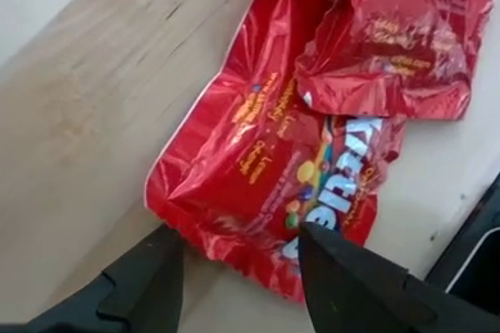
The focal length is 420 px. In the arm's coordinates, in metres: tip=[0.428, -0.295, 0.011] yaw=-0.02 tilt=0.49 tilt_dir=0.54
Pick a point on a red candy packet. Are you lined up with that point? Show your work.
Red candy packet: pixel (268, 167)
Spot straight below the gripper: (243, 239)
Offset right in the image ≈ 0.004 m
Offset up in the image ≈ 0.019 m
Image right, in the arm's axes = (cos(yaw), sin(yaw)) = (cos(-0.02), sin(-0.02)) = (1.000, -0.020)
Image up, in the arm's axes = (-sin(yaw), cos(yaw)) = (0.020, 1.000)
Move = offset right × image right + offset up × image up = 0.004 × (1.000, -0.020) + 0.019 × (0.020, 1.000) = (0.004, 0.019) m
Target = tip + move = (0.428, -0.295) + (0.004, 0.019) = (0.432, -0.276) m
Length of the move = √(0.004² + 0.019²) = 0.019 m
Lined up (within 0.02 m)? 0.019 < 0.02, so yes
